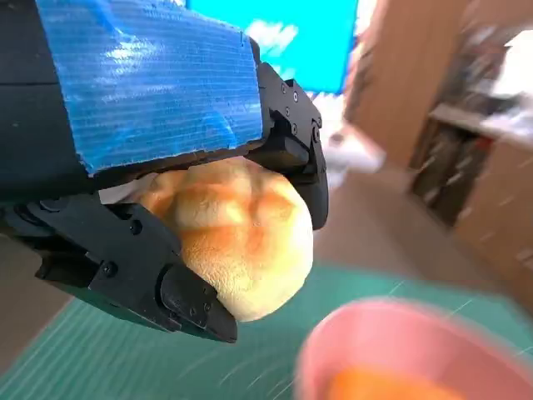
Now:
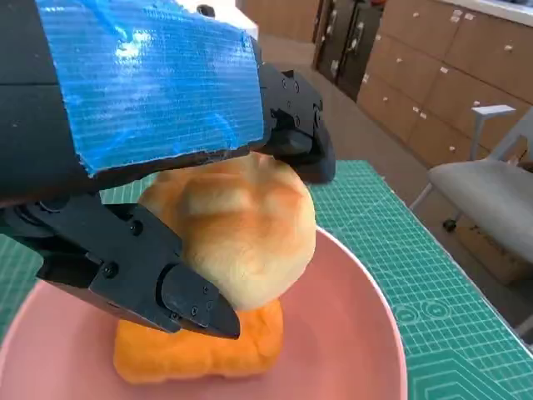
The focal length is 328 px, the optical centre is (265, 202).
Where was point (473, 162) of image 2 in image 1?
out of view
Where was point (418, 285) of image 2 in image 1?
out of view
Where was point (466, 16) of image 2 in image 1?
out of view
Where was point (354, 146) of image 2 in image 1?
[449, 278]
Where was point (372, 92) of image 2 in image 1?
[472, 227]
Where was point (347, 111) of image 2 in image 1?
[442, 240]
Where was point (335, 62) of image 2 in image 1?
[431, 191]
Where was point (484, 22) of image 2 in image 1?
out of view
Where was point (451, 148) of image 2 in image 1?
out of view
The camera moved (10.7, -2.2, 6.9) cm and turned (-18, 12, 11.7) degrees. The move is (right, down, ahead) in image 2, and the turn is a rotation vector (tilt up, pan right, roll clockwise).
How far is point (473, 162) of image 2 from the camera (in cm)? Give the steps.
In image 1: out of view, so can't triangulate
Depth: about 112.7 cm
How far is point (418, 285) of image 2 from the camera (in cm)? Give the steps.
In image 1: out of view, so can't triangulate
Depth: about 32.5 cm
